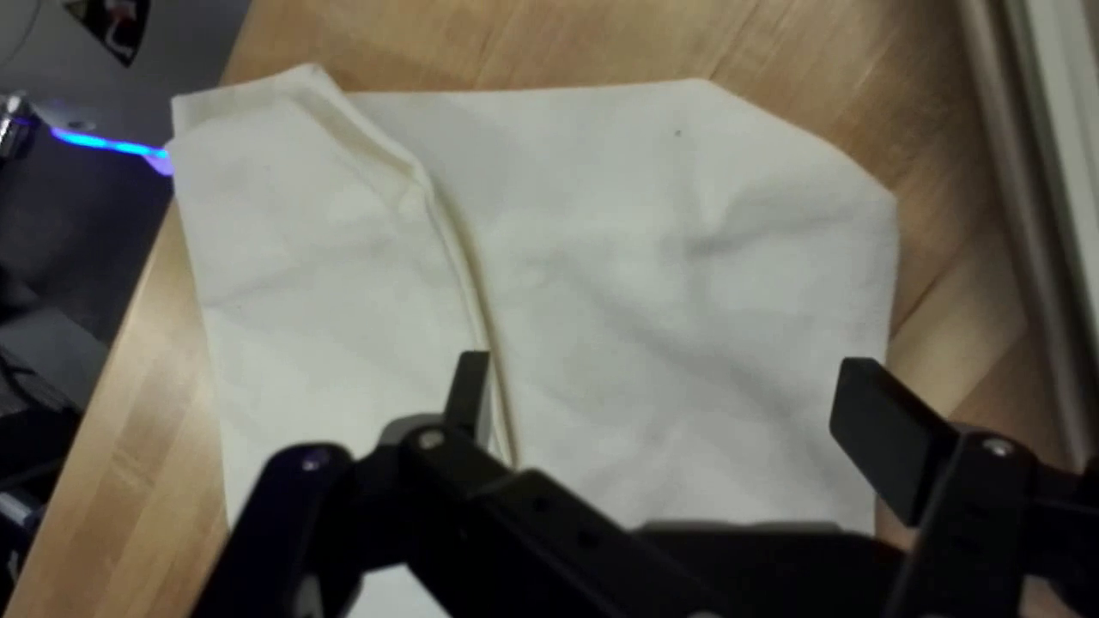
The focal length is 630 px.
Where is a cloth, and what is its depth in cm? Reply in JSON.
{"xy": [673, 234], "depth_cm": 18.6}
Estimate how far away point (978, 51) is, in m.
0.15
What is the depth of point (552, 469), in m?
0.22
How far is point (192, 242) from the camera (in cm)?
25.5
